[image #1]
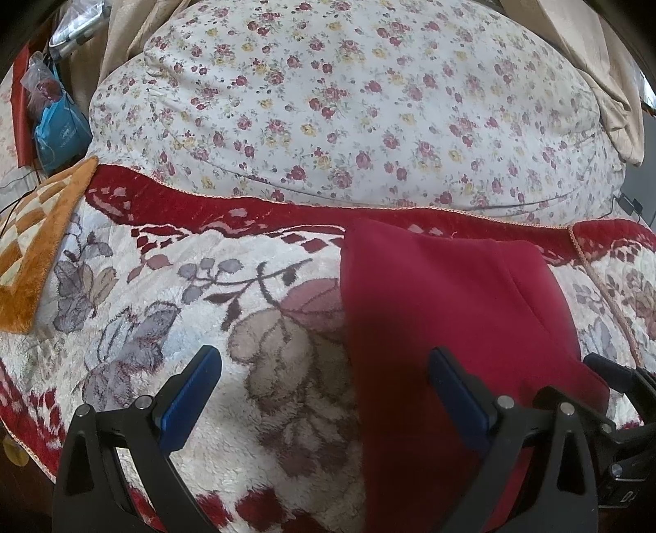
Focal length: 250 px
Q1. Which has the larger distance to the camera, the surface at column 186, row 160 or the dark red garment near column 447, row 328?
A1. surface at column 186, row 160

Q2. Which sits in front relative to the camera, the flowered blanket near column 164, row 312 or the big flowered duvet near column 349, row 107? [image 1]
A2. flowered blanket

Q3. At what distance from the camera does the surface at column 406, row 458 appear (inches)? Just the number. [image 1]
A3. 3.6

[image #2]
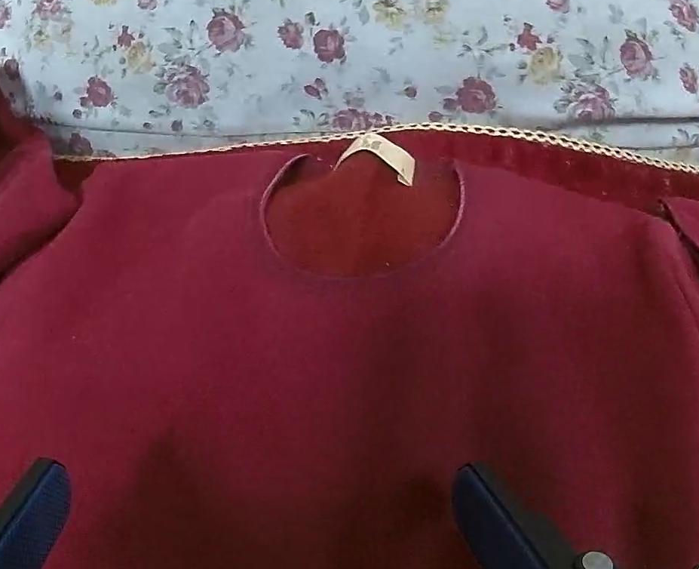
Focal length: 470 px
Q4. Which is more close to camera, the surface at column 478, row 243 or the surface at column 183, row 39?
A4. surface at column 478, row 243

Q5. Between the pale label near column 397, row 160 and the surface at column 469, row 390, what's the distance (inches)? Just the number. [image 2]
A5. 5.0

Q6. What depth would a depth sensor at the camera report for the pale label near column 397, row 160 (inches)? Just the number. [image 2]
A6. 8.9

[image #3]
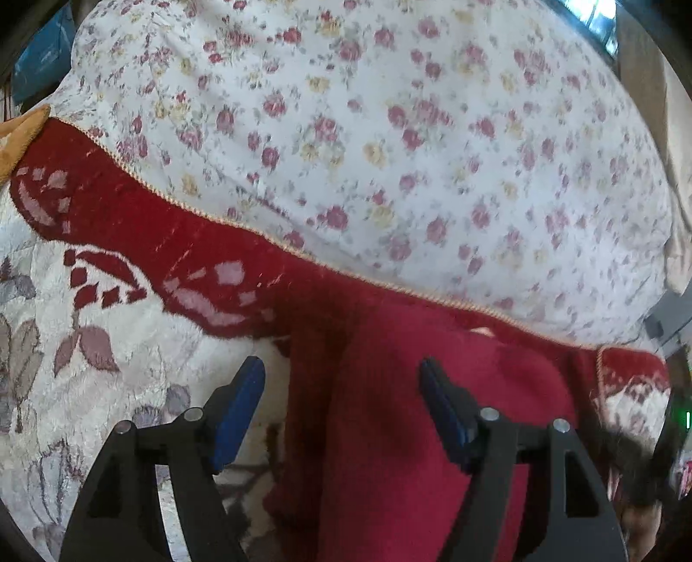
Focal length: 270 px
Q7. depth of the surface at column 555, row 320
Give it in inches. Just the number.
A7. 13.3

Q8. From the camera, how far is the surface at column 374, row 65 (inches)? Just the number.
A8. 8.5

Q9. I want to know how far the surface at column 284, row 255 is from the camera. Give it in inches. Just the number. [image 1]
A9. 11.0

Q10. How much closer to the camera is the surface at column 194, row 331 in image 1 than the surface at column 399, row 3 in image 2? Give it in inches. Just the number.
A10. 1.9

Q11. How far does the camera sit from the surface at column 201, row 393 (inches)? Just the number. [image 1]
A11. 3.5

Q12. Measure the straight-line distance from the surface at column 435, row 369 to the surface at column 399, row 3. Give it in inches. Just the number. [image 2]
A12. 8.6

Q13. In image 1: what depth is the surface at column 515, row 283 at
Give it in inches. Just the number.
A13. 6.2

